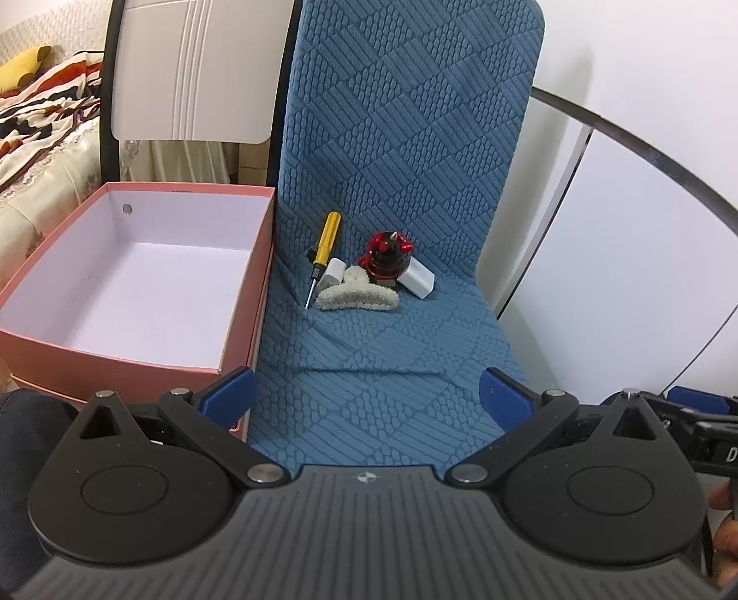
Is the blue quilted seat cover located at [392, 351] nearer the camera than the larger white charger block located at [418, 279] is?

Yes

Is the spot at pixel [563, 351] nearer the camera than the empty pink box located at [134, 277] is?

No

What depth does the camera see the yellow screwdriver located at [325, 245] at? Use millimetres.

Somewhere near 518 millimetres.

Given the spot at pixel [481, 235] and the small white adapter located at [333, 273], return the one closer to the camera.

The small white adapter located at [333, 273] sits closer.

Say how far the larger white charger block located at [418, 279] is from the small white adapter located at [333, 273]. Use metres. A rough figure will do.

Roughly 0.13 metres.

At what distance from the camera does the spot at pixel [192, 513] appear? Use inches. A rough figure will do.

2 inches, roughly.

